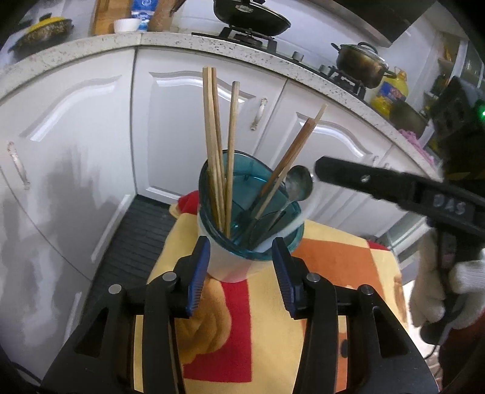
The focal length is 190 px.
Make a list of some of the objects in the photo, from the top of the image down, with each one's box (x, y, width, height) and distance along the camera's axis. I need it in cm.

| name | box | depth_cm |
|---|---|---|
| black gas stove | [192, 26, 174, 76] | 51.4 |
| wooden chopstick | [202, 67, 22, 164] | 16.1 |
| wooden chopstick | [211, 67, 15, 135] | 19.3 |
| wooden chopstick | [259, 104, 68, 94] | 19.5 |
| metal spoon | [253, 165, 60, 80] | 20.7 |

